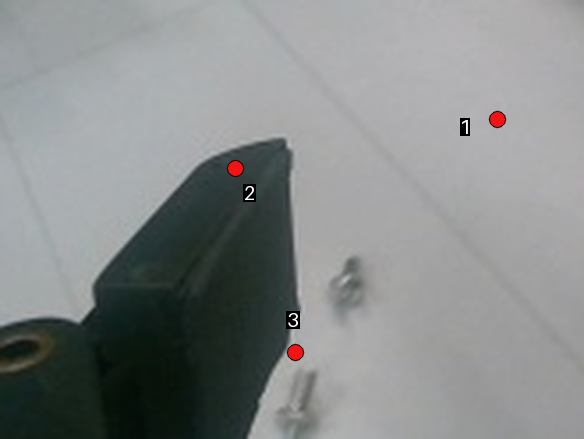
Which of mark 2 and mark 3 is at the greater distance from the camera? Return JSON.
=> {"answer": "mark 3"}
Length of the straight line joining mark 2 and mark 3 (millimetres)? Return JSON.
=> {"answer_mm": 105}
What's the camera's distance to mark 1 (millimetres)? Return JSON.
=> {"answer_mm": 227}
